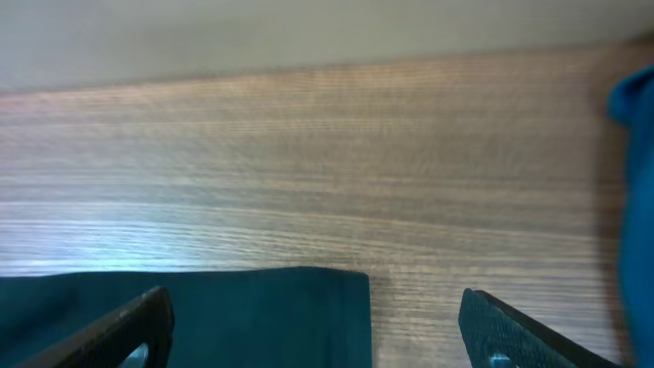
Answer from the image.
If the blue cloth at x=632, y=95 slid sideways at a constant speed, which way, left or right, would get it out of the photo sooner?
Right.
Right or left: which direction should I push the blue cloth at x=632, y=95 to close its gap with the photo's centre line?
Left.
